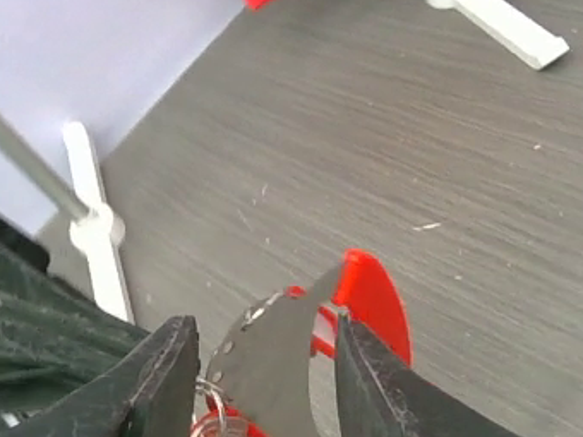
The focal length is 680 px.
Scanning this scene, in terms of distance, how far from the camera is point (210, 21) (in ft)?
3.131

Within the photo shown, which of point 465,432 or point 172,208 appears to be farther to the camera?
point 172,208

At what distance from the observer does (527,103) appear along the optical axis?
64.6cm

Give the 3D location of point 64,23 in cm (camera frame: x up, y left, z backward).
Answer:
(23.4, 27.3, -81.2)

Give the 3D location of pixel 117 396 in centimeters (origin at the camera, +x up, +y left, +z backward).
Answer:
(-2.6, 2.5, -9.5)

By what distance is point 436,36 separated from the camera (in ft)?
2.438

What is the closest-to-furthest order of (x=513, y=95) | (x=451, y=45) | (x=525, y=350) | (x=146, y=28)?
(x=525, y=350) < (x=513, y=95) < (x=451, y=45) < (x=146, y=28)

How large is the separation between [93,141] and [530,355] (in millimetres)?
606

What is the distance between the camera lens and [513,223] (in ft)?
1.903

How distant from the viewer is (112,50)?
0.869m

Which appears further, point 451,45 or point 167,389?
point 451,45

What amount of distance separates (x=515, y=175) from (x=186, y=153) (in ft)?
1.236

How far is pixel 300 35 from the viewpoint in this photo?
837mm

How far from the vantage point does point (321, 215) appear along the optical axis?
0.665 metres

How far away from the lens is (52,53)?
0.815m

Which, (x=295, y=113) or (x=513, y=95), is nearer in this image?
(x=513, y=95)

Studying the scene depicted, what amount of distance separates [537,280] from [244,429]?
0.401 m

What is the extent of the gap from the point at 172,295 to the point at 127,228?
12.3cm

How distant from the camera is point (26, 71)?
802mm

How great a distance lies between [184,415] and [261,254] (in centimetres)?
54.2

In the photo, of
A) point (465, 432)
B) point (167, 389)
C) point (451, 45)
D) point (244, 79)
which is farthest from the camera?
point (244, 79)

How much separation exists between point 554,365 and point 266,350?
368 mm

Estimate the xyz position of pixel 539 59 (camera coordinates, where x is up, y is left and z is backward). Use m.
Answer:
(0.150, -0.233, -0.647)
